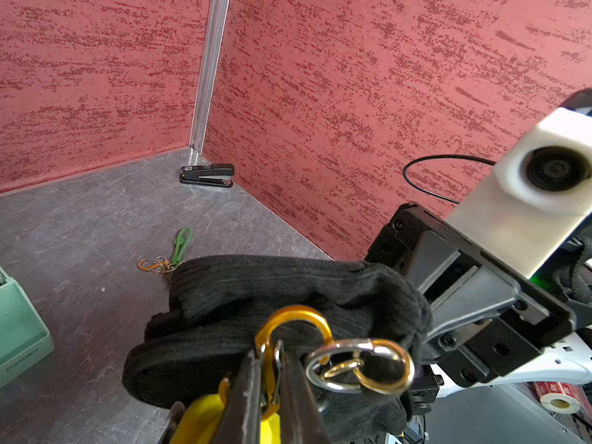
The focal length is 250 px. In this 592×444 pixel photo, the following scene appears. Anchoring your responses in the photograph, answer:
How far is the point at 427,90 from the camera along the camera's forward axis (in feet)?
1.736

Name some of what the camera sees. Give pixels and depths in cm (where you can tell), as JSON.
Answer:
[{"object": "clip", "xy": [291, 315], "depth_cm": 8.6}, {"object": "silver ring", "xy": [359, 365]}]

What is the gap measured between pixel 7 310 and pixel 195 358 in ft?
1.289

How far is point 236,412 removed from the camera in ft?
0.210

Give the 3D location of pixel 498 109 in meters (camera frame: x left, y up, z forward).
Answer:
(-0.366, 0.193, 0.496)

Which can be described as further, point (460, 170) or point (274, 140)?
point (274, 140)

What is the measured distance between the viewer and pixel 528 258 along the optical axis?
5.88 inches

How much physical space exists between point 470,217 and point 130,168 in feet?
2.354

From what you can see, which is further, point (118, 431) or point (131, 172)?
point (131, 172)

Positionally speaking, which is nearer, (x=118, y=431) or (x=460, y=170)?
(x=118, y=431)

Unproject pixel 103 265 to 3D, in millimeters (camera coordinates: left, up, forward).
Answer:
(354, -74, 422)

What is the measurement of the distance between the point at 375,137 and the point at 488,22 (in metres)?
0.244

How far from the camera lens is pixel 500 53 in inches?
18.43

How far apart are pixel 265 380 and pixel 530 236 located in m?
0.151

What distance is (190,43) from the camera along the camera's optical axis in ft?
2.077

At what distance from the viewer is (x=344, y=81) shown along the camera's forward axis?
1.924 ft

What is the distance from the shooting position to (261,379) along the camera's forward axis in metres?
0.088

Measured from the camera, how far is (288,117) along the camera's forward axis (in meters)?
0.677
